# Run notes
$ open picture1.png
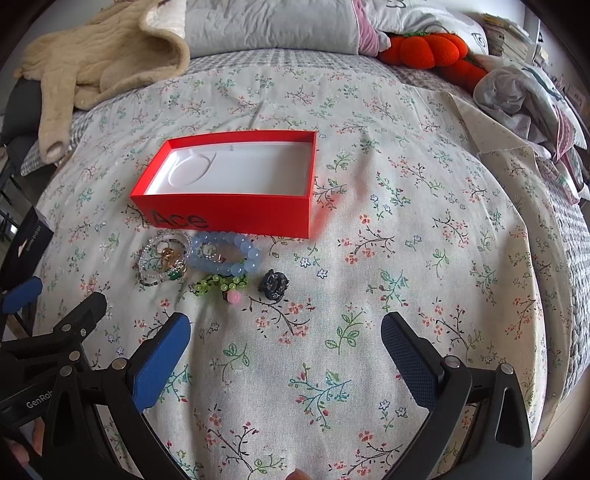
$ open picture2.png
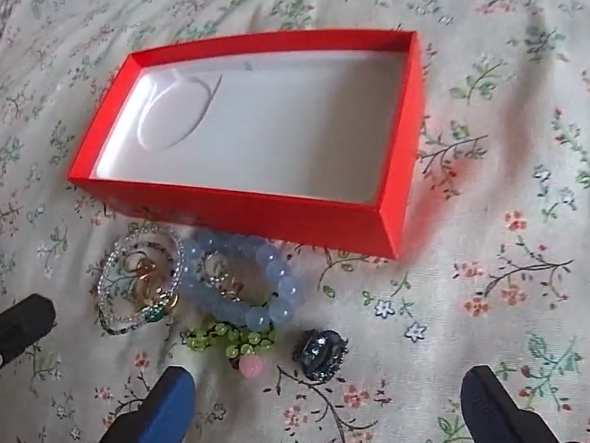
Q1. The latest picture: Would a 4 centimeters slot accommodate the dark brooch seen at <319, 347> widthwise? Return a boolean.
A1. True

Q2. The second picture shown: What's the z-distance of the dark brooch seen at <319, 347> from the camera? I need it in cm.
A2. Depth: 17.6 centimeters.

